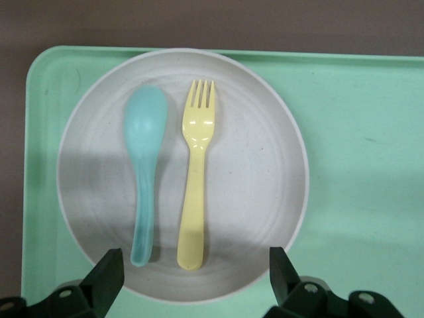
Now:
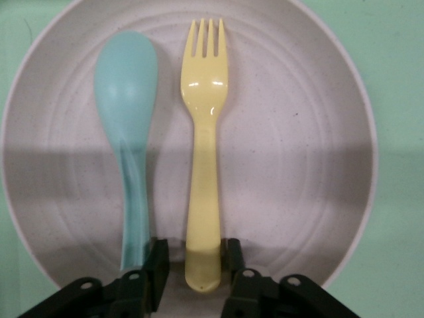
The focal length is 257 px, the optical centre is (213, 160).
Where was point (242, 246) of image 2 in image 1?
[219, 239]
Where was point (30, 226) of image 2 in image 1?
[71, 214]
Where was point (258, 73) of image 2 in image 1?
[237, 119]
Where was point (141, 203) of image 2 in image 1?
[149, 203]
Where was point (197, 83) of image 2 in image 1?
[194, 124]
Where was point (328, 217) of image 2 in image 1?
[279, 222]
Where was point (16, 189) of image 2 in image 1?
[65, 188]
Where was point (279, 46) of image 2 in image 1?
[252, 102]
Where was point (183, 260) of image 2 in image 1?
[176, 246]
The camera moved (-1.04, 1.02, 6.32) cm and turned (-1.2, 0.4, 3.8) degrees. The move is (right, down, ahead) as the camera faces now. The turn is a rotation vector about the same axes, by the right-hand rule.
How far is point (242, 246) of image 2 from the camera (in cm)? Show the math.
Same point in image 1: (219, 239)
Lens distortion: small
Corrected for the turn = (219, 239) rotated by (1.2, -0.4, -3.8) degrees = (222, 233)
Disparity in x = 222 - 242 = -20 px
Pixels from centre = 222 - 213 = 9 px
Depth = (focal length · move right - pixels from centre · move ahead) / disparity = (257 · (-1.04) - 9 · 6.32) / (-20) = (-267.28 - 56.88) / (-20) = -324.16 / (-20) = 16.2 cm
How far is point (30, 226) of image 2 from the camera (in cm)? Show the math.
Same point in image 1: (71, 214)
Lens distortion: small
Corrected for the turn = (71, 214) rotated by (1.2, -0.4, -3.8) degrees = (73, 218)
Disparity in x = 73 - 30 = 43 px
Pixels from centre = 73 - 213 = -140 px
Depth = (focal length · move right - pixels from centre · move ahead) / disparity = (257 · (-1.04) - (-140) · 6.32) / 43 = (-267.28 - (-884.8)) / 43 = 617.52 / 43 = 14.4 cm
